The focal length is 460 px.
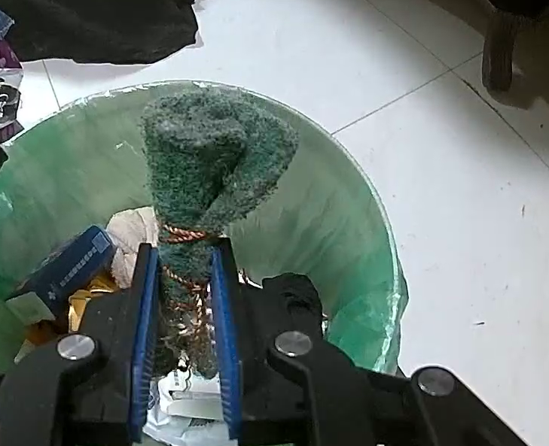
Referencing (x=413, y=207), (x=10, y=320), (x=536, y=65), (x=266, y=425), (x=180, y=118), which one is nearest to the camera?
(x=266, y=425)

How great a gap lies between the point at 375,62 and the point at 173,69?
43.9 centimetres

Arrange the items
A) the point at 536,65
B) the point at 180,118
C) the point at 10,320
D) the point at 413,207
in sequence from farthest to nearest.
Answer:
the point at 536,65 > the point at 413,207 > the point at 10,320 > the point at 180,118

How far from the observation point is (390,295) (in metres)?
0.192

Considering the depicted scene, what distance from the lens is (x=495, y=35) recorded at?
32.11 inches

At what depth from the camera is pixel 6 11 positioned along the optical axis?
33.48 inches

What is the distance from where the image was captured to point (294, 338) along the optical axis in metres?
0.083

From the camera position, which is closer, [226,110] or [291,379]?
[291,379]

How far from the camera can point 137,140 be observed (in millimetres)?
280

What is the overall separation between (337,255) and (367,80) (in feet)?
2.410

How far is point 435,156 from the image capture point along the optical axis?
0.814 meters

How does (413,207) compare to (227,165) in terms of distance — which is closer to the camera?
(227,165)

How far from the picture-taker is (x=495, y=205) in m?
0.759

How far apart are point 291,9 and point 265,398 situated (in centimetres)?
109.6

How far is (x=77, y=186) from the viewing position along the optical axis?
0.284m

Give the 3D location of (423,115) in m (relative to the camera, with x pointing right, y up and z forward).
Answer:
(0.297, 0.198, 0.858)

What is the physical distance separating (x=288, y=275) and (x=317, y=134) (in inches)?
3.90

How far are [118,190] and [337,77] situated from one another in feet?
2.336

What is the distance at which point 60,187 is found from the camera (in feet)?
0.894

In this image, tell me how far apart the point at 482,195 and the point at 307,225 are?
1.980ft

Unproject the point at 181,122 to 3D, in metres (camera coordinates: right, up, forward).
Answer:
(-0.020, 0.022, 0.097)

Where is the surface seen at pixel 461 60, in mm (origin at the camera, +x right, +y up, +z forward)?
(431, 339, 930)

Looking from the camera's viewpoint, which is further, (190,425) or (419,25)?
(419,25)
